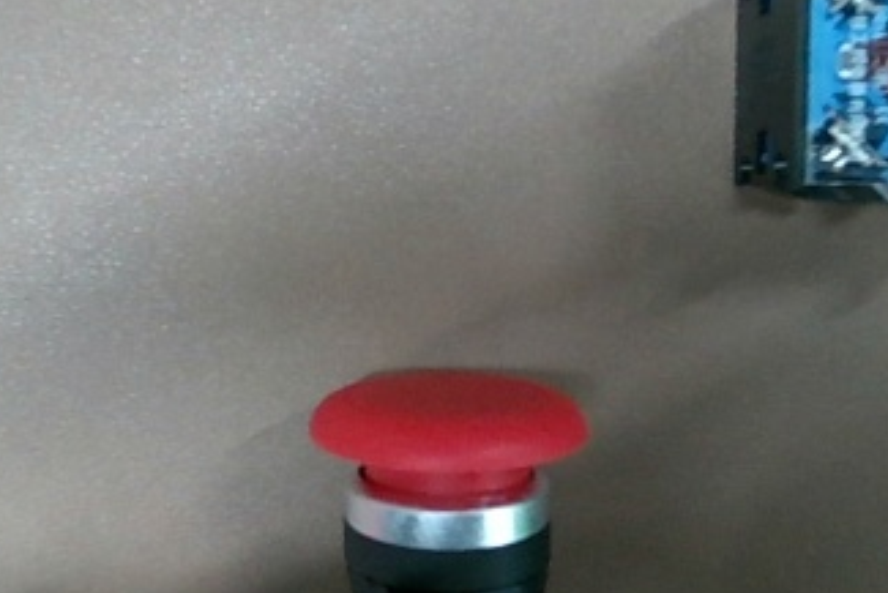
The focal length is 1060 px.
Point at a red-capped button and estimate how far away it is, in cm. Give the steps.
Pixel: (438, 438)
Edges: (312, 438), (586, 438)
Size in pixels = 586 − 312 = 274 px
Actual size ≈ 3.9 cm
Depth = focal length × actual size ÷ size in pixels = 1060 × 3.9 ÷ 274 = 15.1 cm
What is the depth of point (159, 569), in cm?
17.3
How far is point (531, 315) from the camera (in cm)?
16.8
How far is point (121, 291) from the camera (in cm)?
16.9
